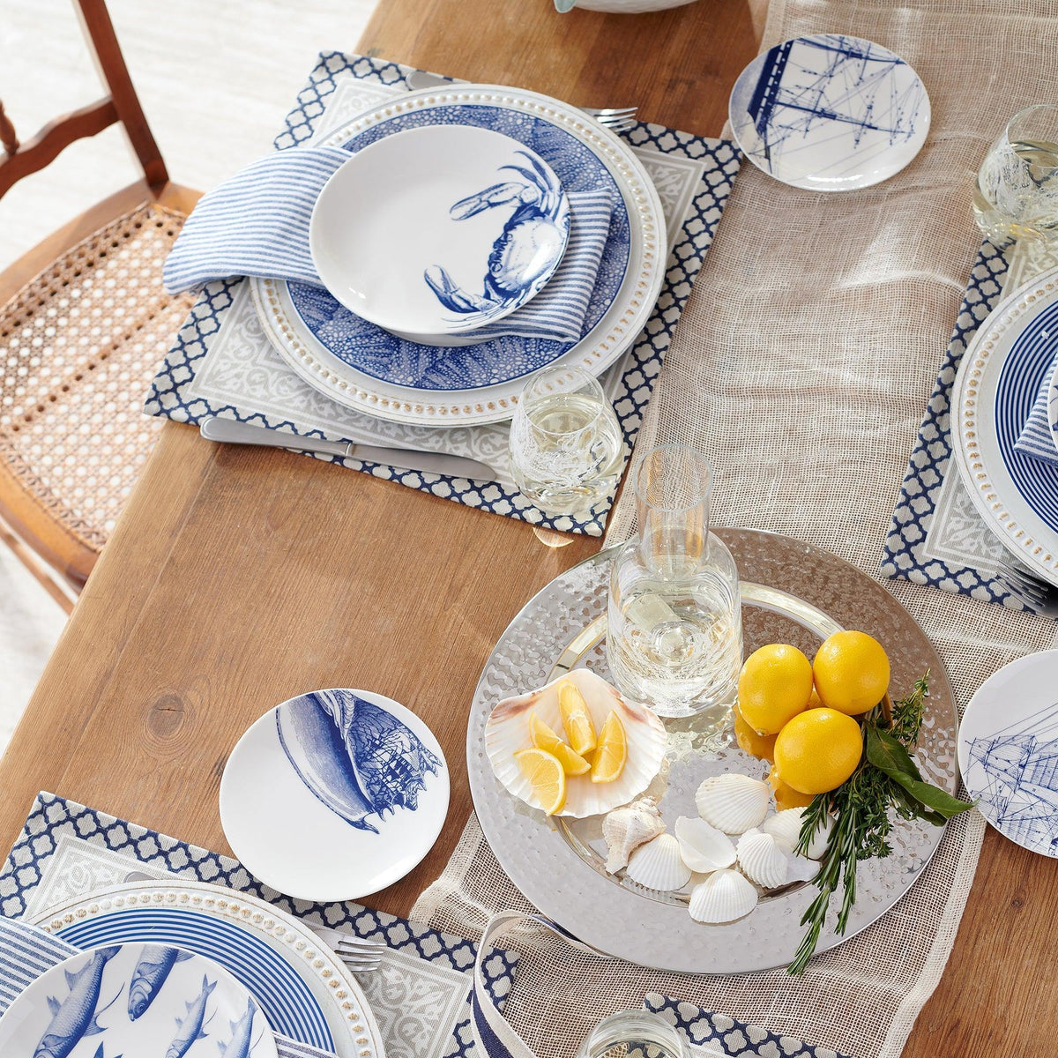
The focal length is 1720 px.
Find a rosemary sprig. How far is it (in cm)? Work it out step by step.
Position in the image: (868, 811)
Opposite edges: (790, 972), (927, 674)
Span in pixels = √((927 − 790)² + (972 − 674)²) = 328 px
True span ≈ 21.6 cm
Distance from the camera = focal length × true span ÷ span in pixels = 1720 × 21.6 ÷ 328 = 113.3 cm
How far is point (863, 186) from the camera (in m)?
1.419
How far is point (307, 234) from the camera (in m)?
1.382
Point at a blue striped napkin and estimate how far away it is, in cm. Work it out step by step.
Position in the image: (284, 252)
Opposite edges: (191, 217), (594, 274)
Span in pixels = √((594 − 191)² + (274 − 217)²) = 407 px
True span ≈ 32.7 cm
Distance from the camera = focal length × true span ÷ span in pixels = 1720 × 32.7 ÷ 407 = 138.2 cm
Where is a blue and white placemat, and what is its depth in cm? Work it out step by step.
Position in the image: (289, 403)
Opposite edges: (149, 395), (712, 238)
Span in pixels = √((712 − 149)² + (395 − 238)²) = 584 px
True span ≈ 46.9 cm
Distance from the camera = focal length × true span ÷ span in pixels = 1720 × 46.9 ÷ 584 = 138.1 cm
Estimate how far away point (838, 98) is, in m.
1.448
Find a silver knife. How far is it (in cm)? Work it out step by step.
Position in the image: (345, 450)
Opposite edges: (199, 428), (495, 473)
Span in pixels = √((495 − 199)² + (473 − 428)²) = 299 px
True span ≈ 23.3 cm
Distance from the camera = focal length × true span ÷ span in pixels = 1720 × 23.3 ÷ 299 = 134.0 cm
